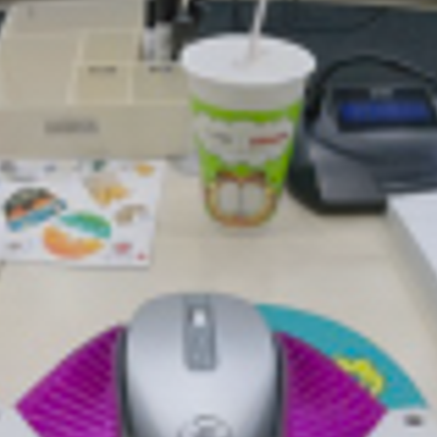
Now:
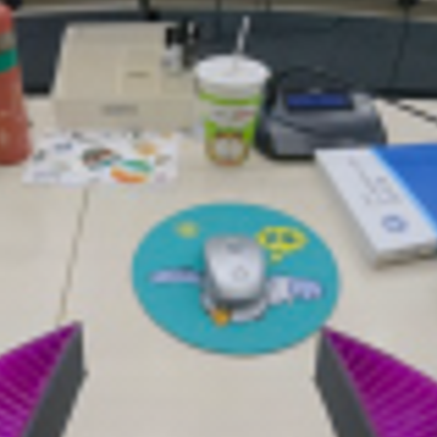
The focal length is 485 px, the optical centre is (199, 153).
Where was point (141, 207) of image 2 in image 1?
[79, 304]
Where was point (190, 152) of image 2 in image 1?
[179, 198]
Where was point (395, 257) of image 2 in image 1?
out of view
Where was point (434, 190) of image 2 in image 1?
out of view
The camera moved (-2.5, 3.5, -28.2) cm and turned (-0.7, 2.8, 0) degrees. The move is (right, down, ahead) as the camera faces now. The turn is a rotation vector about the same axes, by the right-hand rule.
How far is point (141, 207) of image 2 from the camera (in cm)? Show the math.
Match in image 1: (79, 304)
Lens distortion: too large to triangulate
Depth by eye ≈ 59.1 cm
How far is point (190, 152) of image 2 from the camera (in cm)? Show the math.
Match in image 1: (179, 198)
Lens distortion: small
Without the rotation = (179, 198) rotated by (0.7, -2.8, 0) degrees = (155, 192)
Parallax in y = 192 − 152 = 40 px
Pixels from centre = 192 − 153 = 39 px
Depth = (focal length × move down − pixels from centre × move ahead) ÷ parallax = (485 × 3.5 − 39 × (-28.2)) ÷ 40 = (1697.5 − (-1099.8)) ÷ 40 = 2797.3 ÷ 40 = 69.9 cm
